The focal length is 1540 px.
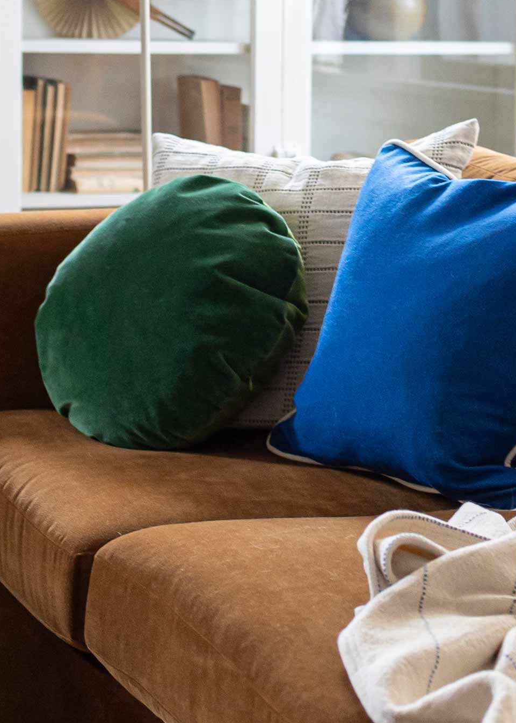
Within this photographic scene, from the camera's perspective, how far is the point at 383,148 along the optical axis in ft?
6.86

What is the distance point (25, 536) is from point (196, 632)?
0.44 meters

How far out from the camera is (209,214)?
6.81ft

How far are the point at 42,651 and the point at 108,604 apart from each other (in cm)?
37

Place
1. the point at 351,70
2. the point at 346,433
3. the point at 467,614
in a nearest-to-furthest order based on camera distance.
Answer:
the point at 467,614
the point at 346,433
the point at 351,70

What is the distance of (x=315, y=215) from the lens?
7.17ft

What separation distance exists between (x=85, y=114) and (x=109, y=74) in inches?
4.2

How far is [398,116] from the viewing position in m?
3.69

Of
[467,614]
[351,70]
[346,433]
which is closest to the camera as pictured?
[467,614]

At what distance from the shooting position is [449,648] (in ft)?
3.99

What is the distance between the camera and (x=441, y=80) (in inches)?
146

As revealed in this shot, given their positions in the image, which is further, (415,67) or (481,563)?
(415,67)

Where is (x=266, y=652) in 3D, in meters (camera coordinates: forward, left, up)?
(1.34, -0.01, -0.25)

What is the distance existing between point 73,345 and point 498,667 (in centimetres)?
102

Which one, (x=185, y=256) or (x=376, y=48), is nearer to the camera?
(x=185, y=256)

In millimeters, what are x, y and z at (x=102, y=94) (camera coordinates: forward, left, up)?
(3469, 352, 604)

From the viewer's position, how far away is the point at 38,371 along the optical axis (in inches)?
91.4

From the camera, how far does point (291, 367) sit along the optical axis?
212 cm

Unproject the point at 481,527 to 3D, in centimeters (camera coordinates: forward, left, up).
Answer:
(153, -22, -16)

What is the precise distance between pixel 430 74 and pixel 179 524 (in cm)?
222

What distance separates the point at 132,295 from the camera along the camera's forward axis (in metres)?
2.03

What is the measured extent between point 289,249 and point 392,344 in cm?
30

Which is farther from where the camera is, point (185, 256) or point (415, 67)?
point (415, 67)
